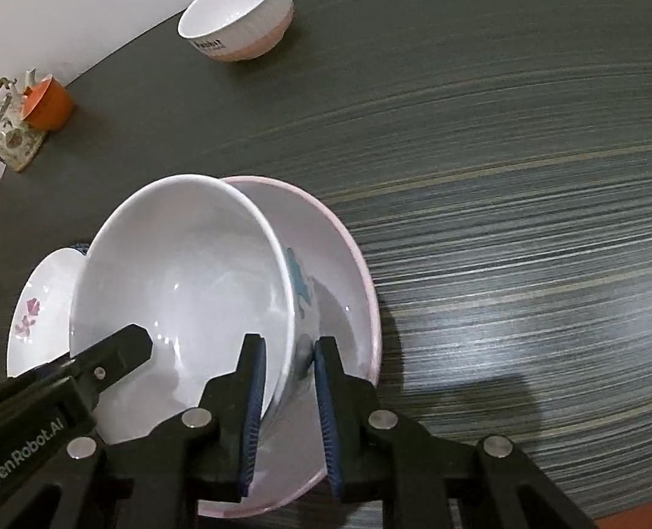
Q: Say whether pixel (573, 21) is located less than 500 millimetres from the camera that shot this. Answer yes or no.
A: Yes.
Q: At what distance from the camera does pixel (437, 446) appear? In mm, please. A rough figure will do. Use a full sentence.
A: Looking through the camera, pixel (437, 446) is about 72 millimetres away.
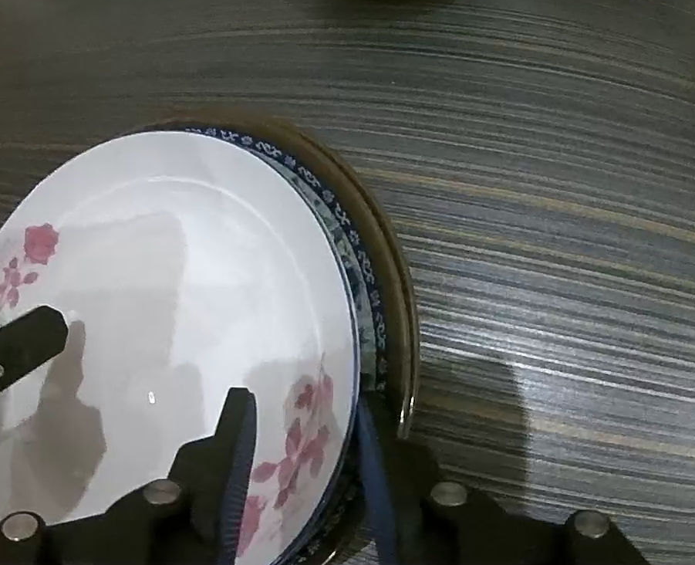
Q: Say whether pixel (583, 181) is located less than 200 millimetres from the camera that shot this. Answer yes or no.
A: Yes.
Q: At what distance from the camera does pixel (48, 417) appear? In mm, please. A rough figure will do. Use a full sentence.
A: Looking through the camera, pixel (48, 417) is about 154 millimetres away.
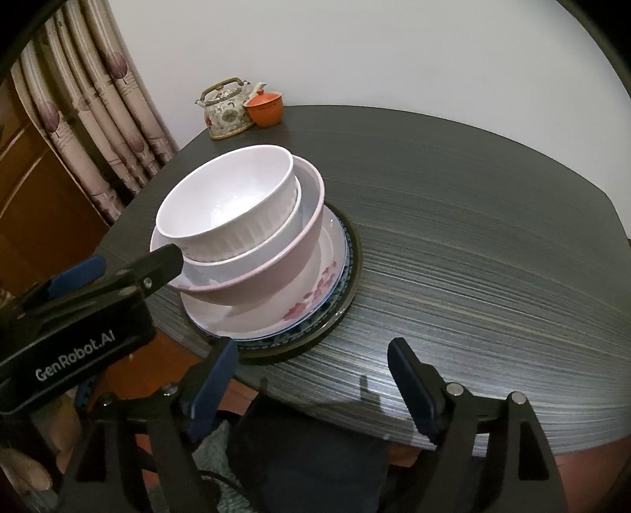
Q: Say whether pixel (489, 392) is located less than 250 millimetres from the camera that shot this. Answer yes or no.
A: Yes.
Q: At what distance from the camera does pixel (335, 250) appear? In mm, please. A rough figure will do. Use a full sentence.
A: Looking through the camera, pixel (335, 250) is about 217 millimetres away.
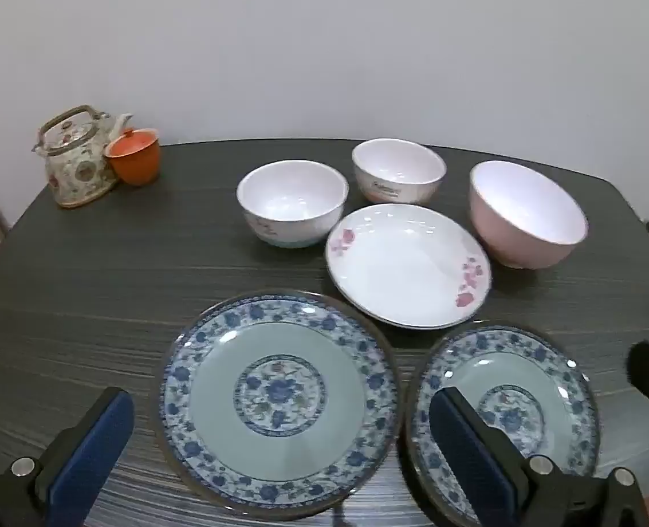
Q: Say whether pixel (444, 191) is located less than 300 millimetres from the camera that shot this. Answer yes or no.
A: No.
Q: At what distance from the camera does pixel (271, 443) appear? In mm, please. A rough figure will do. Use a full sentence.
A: Looking through the camera, pixel (271, 443) is about 235 millimetres away.
